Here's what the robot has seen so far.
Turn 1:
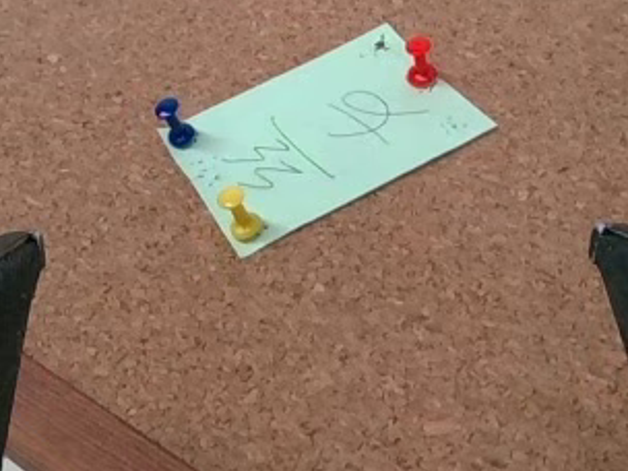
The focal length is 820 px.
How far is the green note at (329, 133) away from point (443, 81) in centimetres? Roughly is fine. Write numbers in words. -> four centimetres
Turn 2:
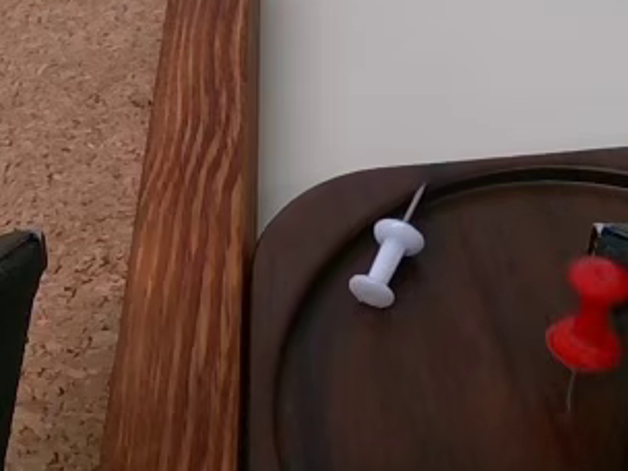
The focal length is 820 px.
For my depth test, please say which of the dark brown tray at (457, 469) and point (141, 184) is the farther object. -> point (141, 184)
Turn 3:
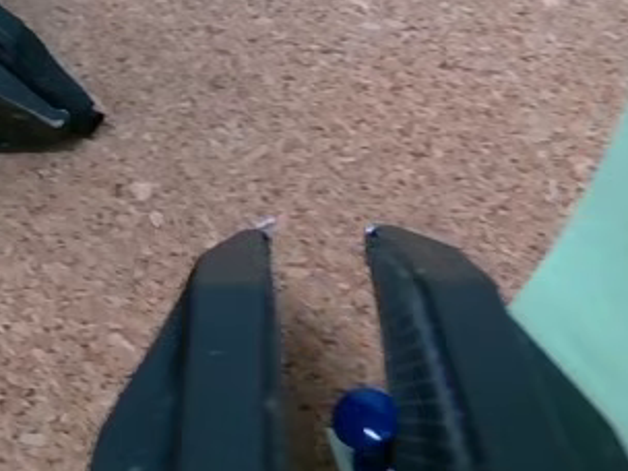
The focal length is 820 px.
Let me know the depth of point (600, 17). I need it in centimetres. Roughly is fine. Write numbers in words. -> fifteen centimetres
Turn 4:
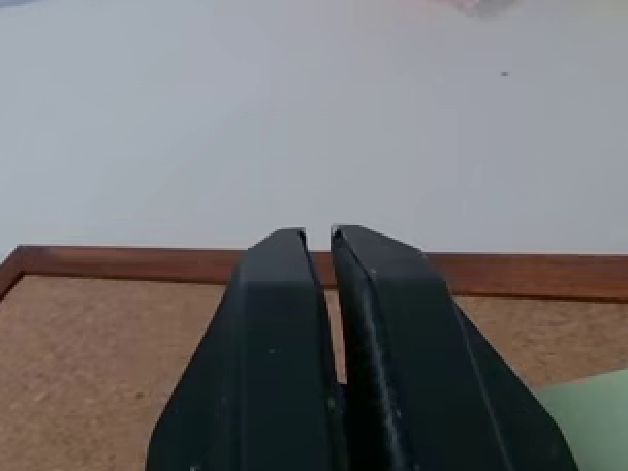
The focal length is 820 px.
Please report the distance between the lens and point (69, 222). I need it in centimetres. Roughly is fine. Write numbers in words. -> thirty-nine centimetres
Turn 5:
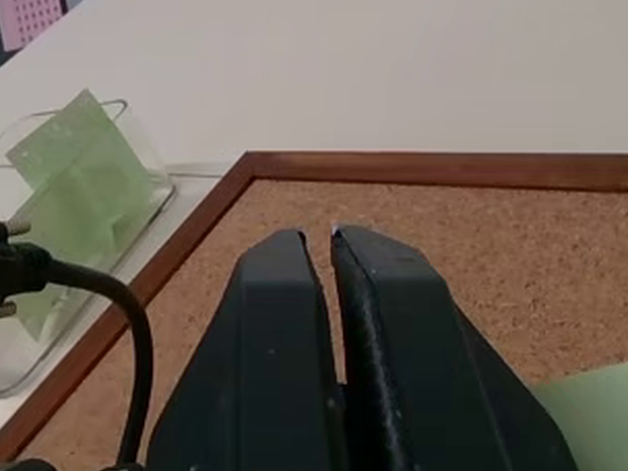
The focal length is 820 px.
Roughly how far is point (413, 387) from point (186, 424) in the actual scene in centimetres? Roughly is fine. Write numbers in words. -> two centimetres
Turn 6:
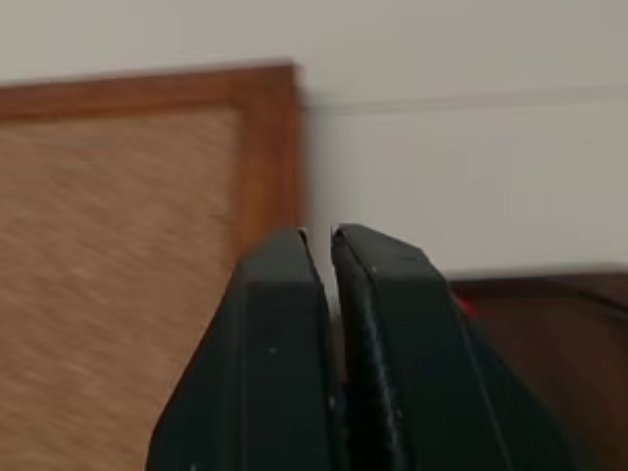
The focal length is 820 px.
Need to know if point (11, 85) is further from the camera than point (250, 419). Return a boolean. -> true
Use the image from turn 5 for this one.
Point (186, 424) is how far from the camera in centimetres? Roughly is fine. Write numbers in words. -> seven centimetres
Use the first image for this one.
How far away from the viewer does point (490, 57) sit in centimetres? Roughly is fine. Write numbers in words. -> twenty-three centimetres
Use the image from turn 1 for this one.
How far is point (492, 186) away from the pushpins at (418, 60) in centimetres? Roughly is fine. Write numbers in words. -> four centimetres
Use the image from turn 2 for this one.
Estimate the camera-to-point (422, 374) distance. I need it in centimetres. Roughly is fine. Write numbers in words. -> twelve centimetres
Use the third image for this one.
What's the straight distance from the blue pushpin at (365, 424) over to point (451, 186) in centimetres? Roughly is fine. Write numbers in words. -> five centimetres
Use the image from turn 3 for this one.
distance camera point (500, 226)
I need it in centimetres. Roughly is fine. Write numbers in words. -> twelve centimetres
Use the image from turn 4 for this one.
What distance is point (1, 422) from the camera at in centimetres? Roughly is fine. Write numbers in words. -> twenty-nine centimetres
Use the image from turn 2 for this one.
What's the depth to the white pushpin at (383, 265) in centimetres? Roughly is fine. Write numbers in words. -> thirteen centimetres
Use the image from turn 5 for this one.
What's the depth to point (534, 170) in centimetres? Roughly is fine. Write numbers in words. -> twenty-nine centimetres
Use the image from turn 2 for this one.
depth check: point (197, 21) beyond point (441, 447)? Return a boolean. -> true
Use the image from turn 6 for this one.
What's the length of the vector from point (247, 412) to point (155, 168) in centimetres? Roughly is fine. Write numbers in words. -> seventeen centimetres
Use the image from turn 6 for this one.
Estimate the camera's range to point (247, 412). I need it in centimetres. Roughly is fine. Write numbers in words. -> six centimetres
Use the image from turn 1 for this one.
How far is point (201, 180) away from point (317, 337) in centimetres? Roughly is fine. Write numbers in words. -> five centimetres
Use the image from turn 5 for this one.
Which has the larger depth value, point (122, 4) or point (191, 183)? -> point (122, 4)
